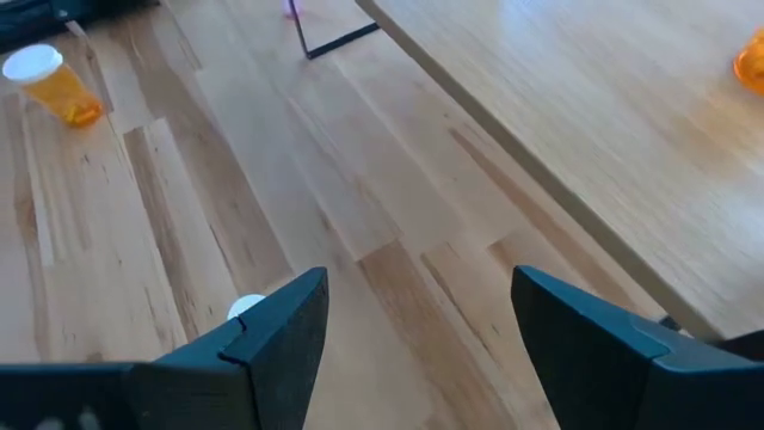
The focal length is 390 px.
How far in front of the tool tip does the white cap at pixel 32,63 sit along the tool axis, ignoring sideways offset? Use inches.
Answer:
10.7 inches
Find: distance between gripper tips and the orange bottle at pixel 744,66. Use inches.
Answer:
7.0 inches
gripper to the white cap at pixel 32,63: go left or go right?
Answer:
left
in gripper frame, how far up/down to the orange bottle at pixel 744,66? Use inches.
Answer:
2.3 inches up
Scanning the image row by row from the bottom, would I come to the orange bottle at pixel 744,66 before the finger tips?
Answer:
no
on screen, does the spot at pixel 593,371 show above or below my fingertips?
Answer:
below
